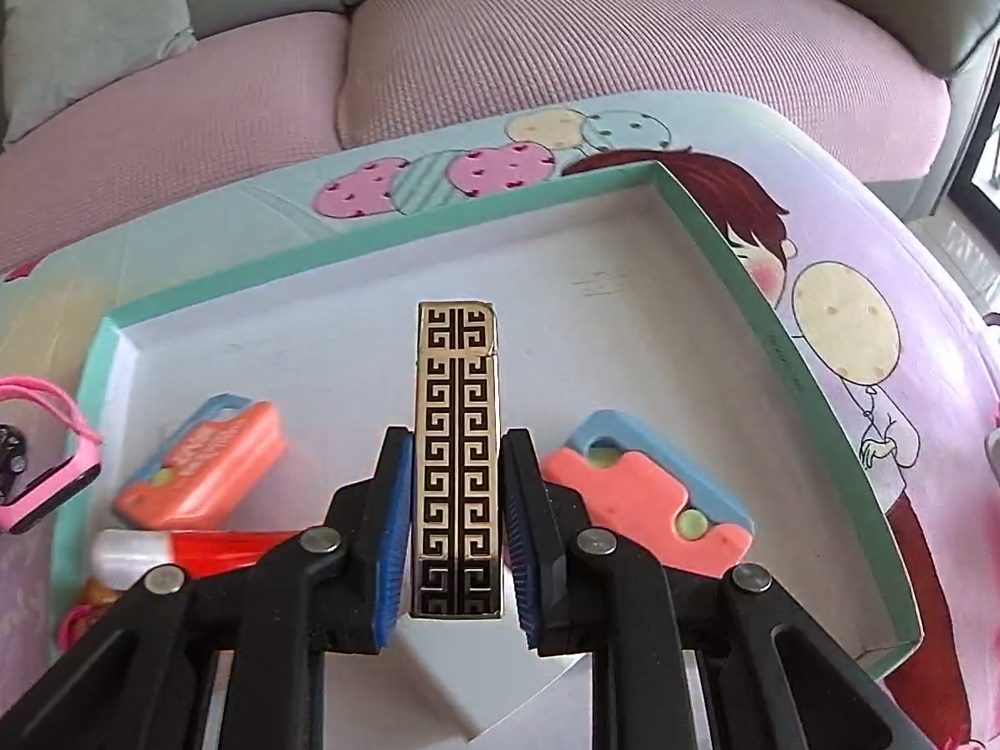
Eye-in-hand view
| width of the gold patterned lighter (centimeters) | 1.8 |
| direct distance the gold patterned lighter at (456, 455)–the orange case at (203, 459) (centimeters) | 10.2 |
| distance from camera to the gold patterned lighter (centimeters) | 10.7 |
